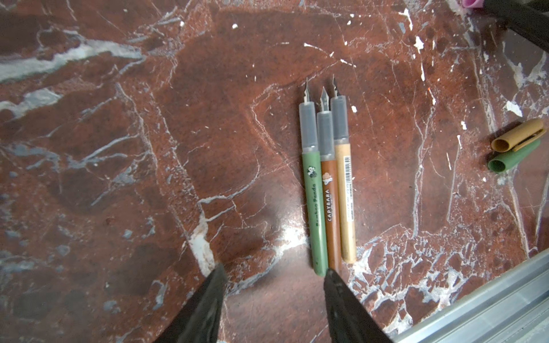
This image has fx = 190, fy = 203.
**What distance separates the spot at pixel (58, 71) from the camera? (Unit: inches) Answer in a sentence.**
The range from the camera to the spot at pixel (58, 71) is 3.9 in.

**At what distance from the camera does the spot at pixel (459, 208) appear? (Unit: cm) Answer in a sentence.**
The depth of the spot at pixel (459, 208) is 17.7 cm.

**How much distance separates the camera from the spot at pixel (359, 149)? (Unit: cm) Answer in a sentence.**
The spot at pixel (359, 149) lies at roughly 14.8 cm from the camera.

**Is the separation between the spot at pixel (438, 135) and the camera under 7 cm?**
No

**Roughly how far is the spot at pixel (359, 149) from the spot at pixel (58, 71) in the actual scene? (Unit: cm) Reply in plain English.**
Straight-line distance, the spot at pixel (359, 149) to the spot at pixel (58, 71): 18.6 cm.

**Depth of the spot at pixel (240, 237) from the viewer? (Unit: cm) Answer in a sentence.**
The spot at pixel (240, 237) lies at roughly 12.5 cm from the camera.

